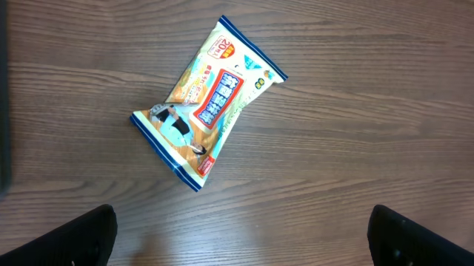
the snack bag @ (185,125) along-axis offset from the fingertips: 23.0 cm
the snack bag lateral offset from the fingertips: 7.1 cm left
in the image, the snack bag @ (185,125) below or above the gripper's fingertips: above
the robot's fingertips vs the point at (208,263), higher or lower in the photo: higher
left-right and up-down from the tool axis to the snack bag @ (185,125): 7.1 cm left and 6.3 cm down
